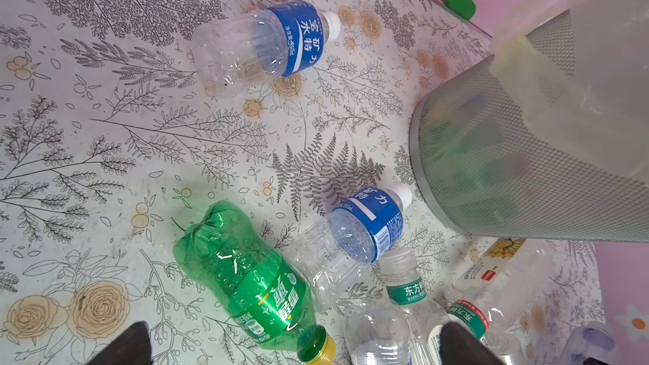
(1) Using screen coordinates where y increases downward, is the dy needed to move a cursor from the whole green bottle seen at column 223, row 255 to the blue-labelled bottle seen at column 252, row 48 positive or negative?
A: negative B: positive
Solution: A
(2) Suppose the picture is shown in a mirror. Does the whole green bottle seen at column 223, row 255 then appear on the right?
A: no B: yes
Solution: B
